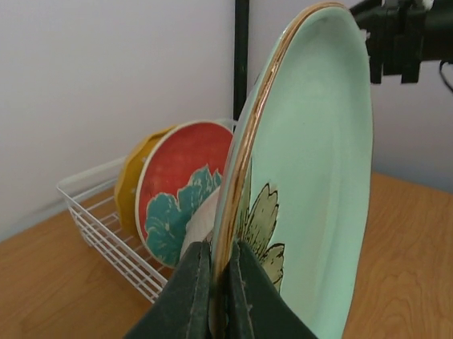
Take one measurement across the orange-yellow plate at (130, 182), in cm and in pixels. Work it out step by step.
Real size ≈ 13.8 cm
Edge pixels: (122, 226), (153, 134)
Size in the image = √((153 - 122)² + (226 - 134)²) = 97 px
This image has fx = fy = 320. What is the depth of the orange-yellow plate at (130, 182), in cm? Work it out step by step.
Depth = focal length × real size / size in the image = 320 × 13.8 / 97 = 45.5 cm
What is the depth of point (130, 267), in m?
0.476
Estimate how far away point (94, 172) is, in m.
0.661
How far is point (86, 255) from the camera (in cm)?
50.3
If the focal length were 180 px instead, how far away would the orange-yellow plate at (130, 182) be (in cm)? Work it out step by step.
Depth = focal length × real size / size in the image = 180 × 13.8 / 97 = 25.6 cm
